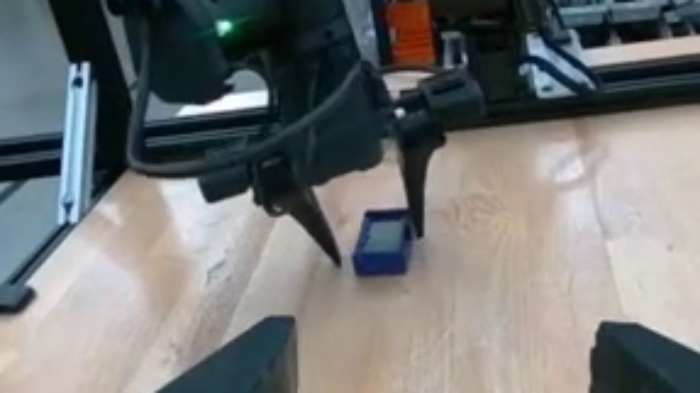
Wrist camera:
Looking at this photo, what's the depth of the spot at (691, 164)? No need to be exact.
roughly 572 mm
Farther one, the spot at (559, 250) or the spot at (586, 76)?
the spot at (586, 76)
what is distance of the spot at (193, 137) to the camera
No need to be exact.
roughly 765 mm
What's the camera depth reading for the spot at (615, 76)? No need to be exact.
roughly 711 mm
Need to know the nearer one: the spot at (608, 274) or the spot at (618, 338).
the spot at (618, 338)
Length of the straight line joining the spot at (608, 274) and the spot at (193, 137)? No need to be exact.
roughly 439 mm
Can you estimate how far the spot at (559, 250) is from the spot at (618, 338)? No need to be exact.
roughly 417 mm
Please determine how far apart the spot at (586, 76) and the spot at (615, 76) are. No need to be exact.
roughly 31 mm
